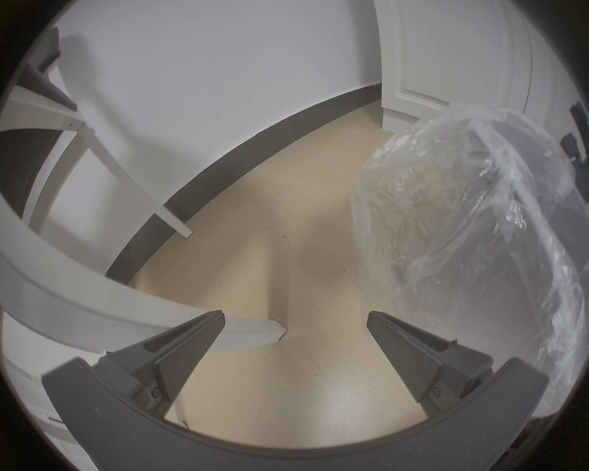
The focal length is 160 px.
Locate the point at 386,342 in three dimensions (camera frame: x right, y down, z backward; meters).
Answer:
(0.051, 0.059, -0.070)

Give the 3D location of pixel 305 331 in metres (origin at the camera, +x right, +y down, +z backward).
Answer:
(0.018, 0.153, -0.231)

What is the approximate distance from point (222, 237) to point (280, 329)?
0.262 metres

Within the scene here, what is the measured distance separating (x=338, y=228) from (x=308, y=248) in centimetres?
7.4

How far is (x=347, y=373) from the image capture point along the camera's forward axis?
7.22 inches

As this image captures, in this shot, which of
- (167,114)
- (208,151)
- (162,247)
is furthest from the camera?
(162,247)

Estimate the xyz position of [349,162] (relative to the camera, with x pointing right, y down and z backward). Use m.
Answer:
(0.155, -0.206, -0.405)

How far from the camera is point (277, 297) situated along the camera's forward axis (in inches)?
10.69

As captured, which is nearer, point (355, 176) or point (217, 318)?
point (217, 318)

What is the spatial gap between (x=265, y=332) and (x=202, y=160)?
17.70 inches

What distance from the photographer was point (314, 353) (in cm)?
21.1

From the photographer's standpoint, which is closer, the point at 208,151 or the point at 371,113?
the point at 208,151

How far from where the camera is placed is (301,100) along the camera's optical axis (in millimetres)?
435

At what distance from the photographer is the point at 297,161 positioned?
461mm

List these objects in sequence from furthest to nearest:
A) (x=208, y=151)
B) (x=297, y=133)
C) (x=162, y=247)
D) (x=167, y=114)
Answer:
1. (x=297, y=133)
2. (x=162, y=247)
3. (x=208, y=151)
4. (x=167, y=114)

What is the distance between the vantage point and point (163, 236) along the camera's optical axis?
418mm

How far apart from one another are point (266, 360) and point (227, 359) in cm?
7.8

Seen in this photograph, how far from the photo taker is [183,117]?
28.2 cm

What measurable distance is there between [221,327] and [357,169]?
0.437 m

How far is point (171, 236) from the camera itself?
436 millimetres

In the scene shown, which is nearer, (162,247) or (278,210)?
(278,210)

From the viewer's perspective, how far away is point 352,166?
39.5 centimetres

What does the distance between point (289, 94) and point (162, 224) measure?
1.851 ft
